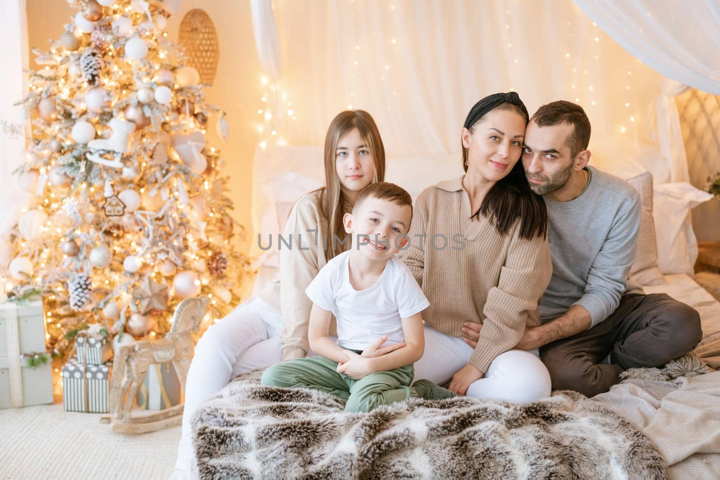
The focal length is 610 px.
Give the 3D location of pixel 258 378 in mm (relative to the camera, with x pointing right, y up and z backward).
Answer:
(-279, -379, -1681)

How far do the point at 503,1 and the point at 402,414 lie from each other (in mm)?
2130

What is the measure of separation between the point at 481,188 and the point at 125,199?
56.7 inches

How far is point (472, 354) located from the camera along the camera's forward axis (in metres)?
1.72

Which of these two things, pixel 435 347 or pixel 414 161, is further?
pixel 414 161

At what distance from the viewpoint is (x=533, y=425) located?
4.50 feet

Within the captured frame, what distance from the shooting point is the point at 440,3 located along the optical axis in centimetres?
282

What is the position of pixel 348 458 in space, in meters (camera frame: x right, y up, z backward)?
(-0.02, -0.43, -1.21)

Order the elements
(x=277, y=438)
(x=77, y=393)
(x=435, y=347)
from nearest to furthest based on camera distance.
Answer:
(x=277, y=438) < (x=435, y=347) < (x=77, y=393)

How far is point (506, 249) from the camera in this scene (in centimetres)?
178

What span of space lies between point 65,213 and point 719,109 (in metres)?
3.12

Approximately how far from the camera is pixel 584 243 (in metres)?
1.96

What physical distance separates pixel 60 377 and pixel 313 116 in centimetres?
168

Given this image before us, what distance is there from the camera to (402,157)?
2840mm

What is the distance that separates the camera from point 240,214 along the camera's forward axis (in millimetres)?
3482

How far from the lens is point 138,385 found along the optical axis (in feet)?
7.34

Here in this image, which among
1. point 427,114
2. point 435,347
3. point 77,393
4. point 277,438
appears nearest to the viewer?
point 277,438

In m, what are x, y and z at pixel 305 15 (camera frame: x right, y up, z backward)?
(-0.26, 1.09, -2.98)

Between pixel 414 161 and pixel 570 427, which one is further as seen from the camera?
pixel 414 161

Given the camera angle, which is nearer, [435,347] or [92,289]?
[435,347]

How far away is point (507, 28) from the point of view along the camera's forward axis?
283 centimetres

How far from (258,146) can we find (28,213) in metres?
1.06

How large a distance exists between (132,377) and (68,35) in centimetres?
138
